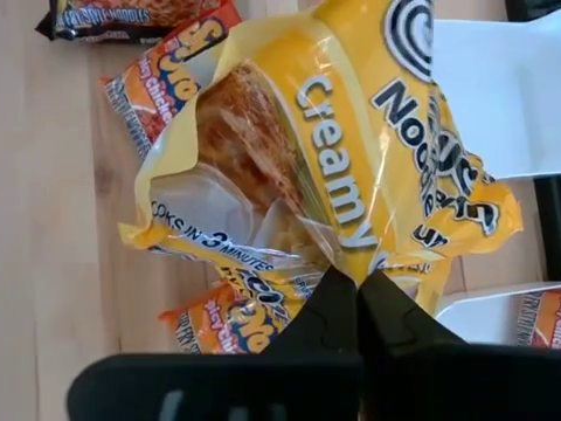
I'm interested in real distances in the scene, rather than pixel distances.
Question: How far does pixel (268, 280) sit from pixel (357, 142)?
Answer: approx. 5.0 centimeters

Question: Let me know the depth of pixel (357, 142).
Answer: approx. 9.1 centimeters

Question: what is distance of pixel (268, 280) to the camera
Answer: approx. 11.5 centimeters

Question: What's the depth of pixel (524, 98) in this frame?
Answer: approx. 36.1 centimeters

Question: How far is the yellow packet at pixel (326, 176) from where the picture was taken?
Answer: approx. 9.1 centimeters

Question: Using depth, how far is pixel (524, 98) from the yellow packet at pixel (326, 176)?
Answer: approx. 37.3 centimeters

